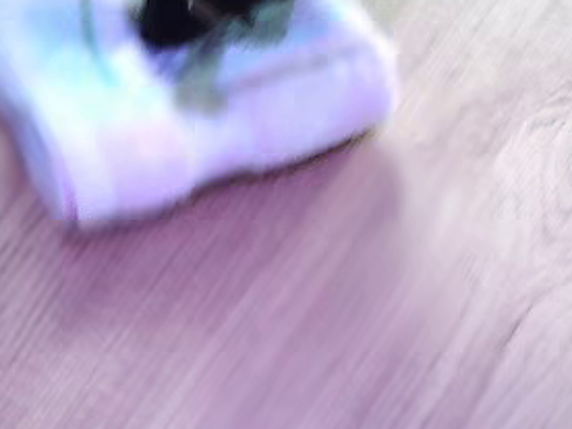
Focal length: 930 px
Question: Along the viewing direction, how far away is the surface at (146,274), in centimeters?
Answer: About 31.5 centimeters from the camera.

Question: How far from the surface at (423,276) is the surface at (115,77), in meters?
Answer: Roughly 0.125 meters.

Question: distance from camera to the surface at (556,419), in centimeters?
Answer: 29.5 centimeters from the camera.

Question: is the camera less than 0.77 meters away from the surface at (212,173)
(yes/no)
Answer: yes

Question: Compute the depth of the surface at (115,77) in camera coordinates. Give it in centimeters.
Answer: Its depth is about 32.6 centimeters.

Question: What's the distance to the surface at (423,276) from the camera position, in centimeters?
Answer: 32.3 centimeters.

